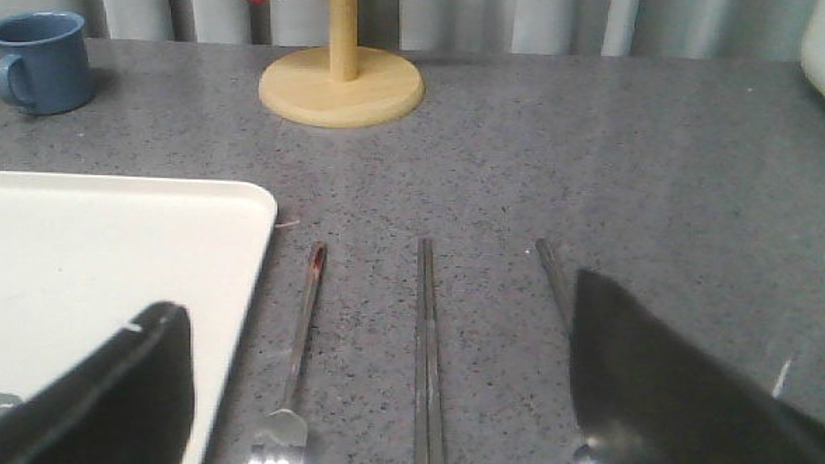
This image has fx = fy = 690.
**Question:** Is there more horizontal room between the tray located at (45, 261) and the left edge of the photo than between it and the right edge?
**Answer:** no

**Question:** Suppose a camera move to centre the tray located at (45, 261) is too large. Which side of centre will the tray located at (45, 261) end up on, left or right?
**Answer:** right

